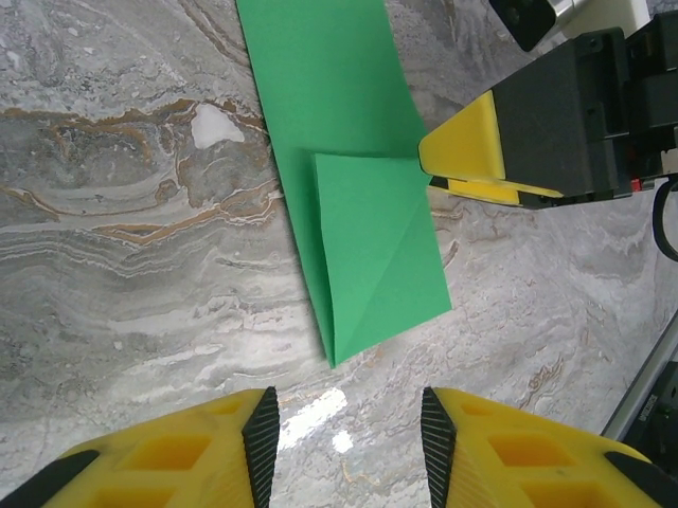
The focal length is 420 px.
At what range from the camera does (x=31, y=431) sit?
0.401ft

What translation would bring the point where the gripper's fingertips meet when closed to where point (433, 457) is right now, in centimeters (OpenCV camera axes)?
(1.7, 0.6, -1.0)

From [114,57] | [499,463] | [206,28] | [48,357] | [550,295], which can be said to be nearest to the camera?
[499,463]

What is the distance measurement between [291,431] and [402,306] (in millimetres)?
82

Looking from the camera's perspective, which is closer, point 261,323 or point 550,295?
point 261,323

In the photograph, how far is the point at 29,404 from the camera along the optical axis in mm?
122

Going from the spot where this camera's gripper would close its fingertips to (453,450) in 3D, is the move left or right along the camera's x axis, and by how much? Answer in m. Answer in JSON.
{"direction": "right", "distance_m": 0.017}

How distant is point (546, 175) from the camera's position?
163 mm

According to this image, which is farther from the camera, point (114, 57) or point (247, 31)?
point (247, 31)

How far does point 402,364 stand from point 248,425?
15.3 centimetres

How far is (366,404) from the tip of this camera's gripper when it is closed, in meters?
0.111

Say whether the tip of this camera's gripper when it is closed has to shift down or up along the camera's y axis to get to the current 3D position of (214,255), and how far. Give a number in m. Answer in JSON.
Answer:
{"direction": "up", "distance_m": 0.035}

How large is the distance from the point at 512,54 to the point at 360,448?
30.2 centimetres

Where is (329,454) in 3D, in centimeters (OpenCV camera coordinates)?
(-0.6, 8.8, 18.3)

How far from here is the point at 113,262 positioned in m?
0.140

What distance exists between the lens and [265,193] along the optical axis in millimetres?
178

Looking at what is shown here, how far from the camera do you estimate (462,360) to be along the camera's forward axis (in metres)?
0.244

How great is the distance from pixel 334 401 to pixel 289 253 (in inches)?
2.74

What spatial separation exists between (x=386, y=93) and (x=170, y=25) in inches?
4.44

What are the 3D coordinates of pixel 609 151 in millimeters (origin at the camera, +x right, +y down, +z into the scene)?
(105, -41, 162)

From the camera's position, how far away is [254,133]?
178 mm

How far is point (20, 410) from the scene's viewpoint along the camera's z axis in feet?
0.397

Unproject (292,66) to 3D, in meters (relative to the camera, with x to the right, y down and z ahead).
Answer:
(-0.024, -0.088, 0.193)

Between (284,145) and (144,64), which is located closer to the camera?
(144,64)

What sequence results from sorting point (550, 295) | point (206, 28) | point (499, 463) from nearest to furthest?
1. point (499, 463)
2. point (206, 28)
3. point (550, 295)

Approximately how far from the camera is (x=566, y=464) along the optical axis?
61 mm

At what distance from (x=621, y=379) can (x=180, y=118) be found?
416 millimetres
